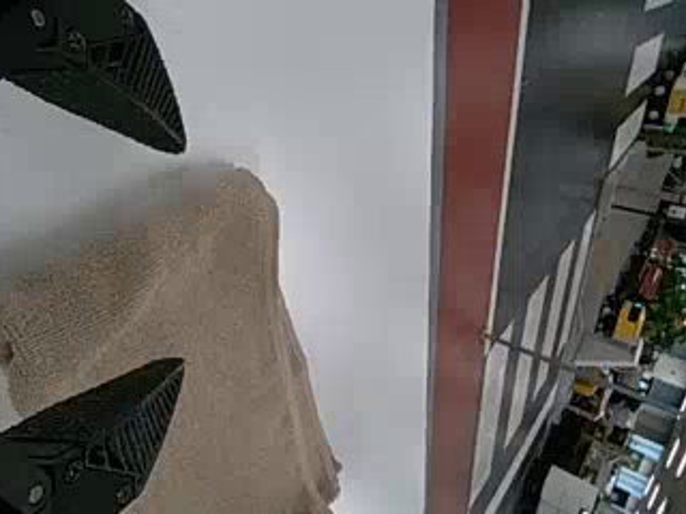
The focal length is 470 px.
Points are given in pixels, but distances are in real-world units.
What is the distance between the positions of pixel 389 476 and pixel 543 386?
6395mm

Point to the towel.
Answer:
[219, 322]

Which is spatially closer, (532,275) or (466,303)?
(466,303)

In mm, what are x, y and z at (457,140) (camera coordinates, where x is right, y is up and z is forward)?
(586, 595, 2339)

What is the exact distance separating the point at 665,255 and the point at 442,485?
27.949ft

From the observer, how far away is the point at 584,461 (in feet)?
26.481

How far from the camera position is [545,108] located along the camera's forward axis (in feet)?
10.853

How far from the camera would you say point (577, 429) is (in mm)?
8283

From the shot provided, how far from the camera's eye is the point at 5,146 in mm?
219

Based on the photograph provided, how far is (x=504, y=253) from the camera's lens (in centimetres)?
347.4

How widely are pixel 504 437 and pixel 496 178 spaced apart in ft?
11.766

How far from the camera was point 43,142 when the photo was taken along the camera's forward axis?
0.756ft

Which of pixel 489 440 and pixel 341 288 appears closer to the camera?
pixel 341 288

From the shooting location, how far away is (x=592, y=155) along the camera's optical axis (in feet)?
16.387

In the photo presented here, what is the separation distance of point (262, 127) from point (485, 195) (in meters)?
2.702

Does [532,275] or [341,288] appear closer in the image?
[341,288]

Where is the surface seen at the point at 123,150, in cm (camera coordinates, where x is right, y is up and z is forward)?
(-12.1, 5.9, 26.1)

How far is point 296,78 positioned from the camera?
0.337 meters
